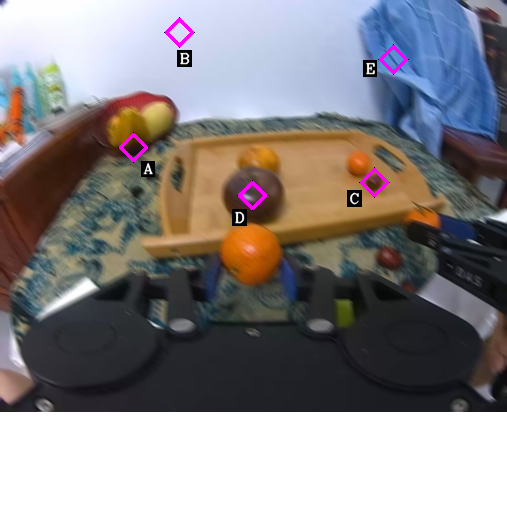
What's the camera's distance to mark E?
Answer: Estimated at 59.9cm.
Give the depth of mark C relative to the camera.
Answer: That's 28.9cm.
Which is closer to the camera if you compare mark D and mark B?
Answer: Mark D is nearer.
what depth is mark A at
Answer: Mark A sits about 44.9cm away.
